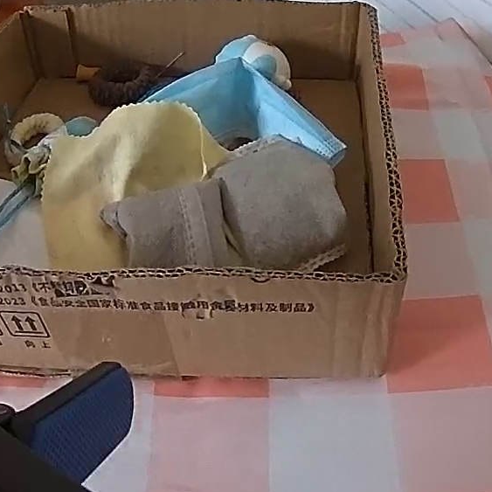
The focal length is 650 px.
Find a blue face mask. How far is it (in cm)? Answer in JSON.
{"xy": [237, 101], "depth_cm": 38.5}
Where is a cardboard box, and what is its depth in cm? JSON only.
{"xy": [164, 322], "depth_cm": 26.2}
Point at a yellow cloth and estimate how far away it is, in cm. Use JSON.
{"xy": [145, 148], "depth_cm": 33.9}
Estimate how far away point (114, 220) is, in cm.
32.2
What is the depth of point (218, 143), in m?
0.37
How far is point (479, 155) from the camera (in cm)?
43.1
